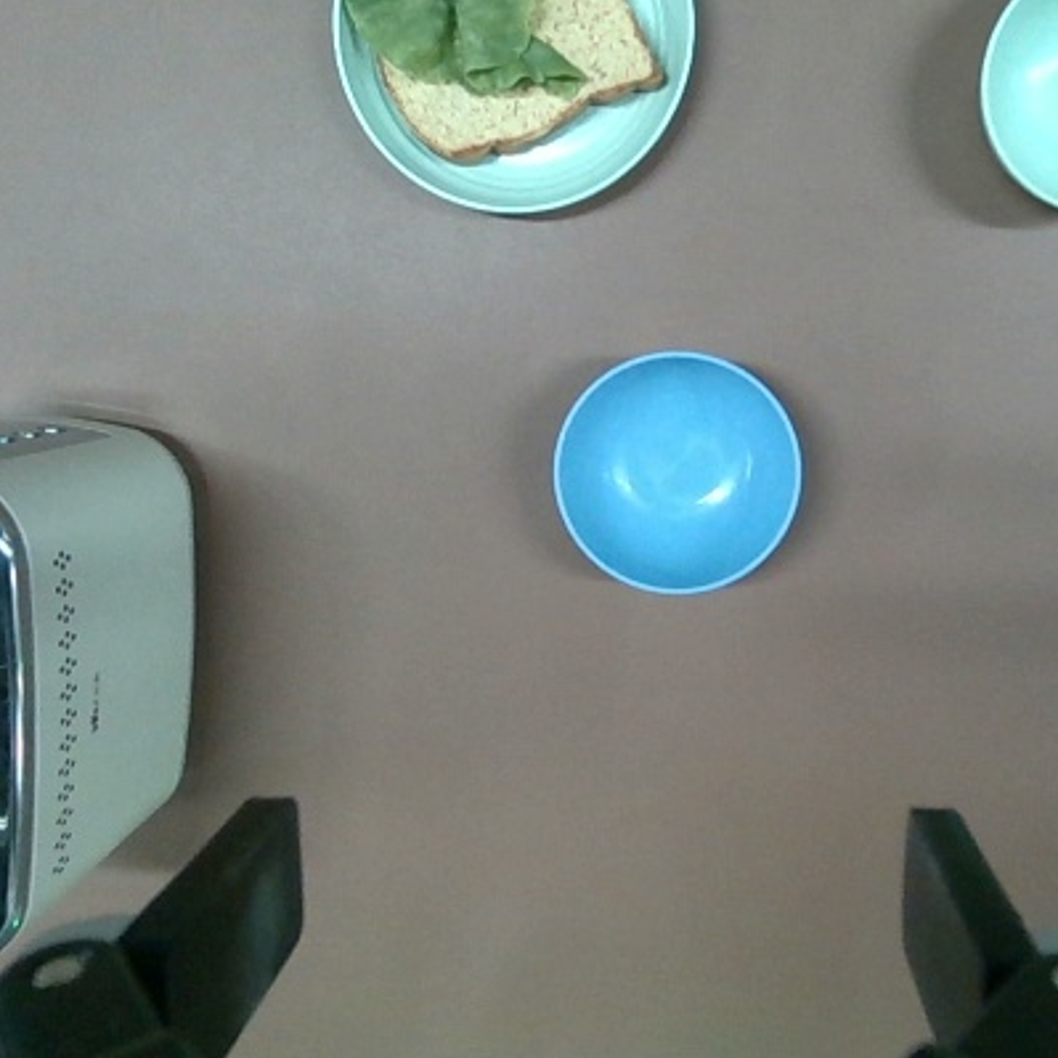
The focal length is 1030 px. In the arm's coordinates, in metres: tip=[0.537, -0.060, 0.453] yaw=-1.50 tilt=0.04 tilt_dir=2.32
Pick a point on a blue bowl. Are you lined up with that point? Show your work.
Blue bowl: at (674, 452)
Going straight down, the gripper lands at: (678, 492)
Offset right in the picture ≈ -0.001 m
Offset up in the picture ≈ 0.024 m
Picture right, in the arm's axes = (cos(yaw), sin(yaw)) = (cos(-1.50), sin(-1.50)) = (0.071, -0.997)
Picture up, in the arm's axes = (-sin(yaw), cos(yaw)) = (0.997, 0.071)
Move = offset right × picture right + offset up × picture up = -0.001 × (0.071, -0.997) + 0.024 × (0.997, 0.071) = (0.024, 0.003) m
New position = tip + move = (0.537, -0.060) + (0.024, 0.003) = (0.561, -0.057) m
Distance to move = √(0.024² + 0.003²) = 0.024 m
Lined up (within 0.02 m)? 0.024 ≥ 0.02, so no
